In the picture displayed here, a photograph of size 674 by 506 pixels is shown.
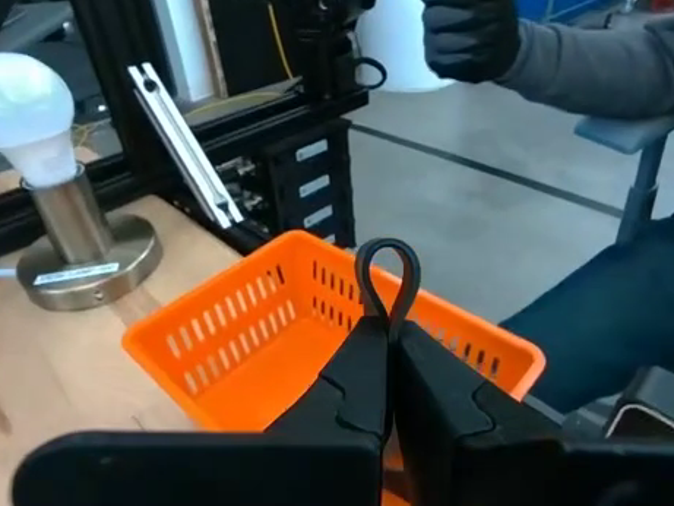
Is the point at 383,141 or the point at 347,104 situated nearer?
the point at 347,104

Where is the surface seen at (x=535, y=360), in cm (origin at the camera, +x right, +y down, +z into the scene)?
(8.0, 4.3, 18.9)

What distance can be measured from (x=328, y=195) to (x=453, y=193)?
4.464 ft

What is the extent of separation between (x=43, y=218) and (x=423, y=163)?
189.2 cm

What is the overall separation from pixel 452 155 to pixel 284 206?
5.641 feet

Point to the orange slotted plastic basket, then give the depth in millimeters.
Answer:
[247,318], 262 millimeters

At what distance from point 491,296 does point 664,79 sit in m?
0.884

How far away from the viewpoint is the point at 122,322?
0.307 metres

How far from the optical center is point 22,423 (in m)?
0.249

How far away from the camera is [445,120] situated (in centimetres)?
246.0

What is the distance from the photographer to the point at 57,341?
0.968 feet

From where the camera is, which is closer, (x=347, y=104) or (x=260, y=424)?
(x=260, y=424)

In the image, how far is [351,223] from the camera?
0.620 m

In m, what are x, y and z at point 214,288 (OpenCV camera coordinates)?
(-0.063, 0.018, 0.241)

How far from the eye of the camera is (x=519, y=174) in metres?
1.930

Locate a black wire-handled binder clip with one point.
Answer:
(385, 274)

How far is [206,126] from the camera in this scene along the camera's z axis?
1.645ft

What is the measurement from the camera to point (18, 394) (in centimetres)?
26.4
